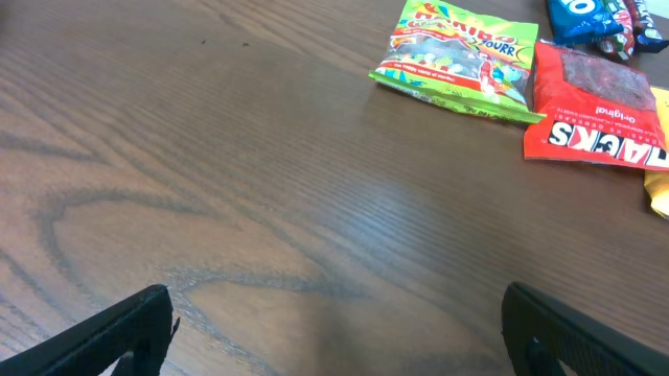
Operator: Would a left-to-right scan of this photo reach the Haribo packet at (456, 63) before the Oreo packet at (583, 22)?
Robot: Yes
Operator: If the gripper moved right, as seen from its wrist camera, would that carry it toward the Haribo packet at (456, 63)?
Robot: Yes
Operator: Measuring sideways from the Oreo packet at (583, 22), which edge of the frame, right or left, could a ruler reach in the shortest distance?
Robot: Right
